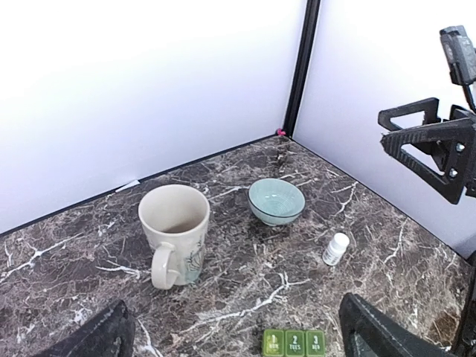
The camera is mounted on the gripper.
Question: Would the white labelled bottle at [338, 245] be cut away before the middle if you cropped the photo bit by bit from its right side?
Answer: yes

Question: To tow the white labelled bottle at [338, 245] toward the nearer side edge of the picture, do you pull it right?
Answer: yes

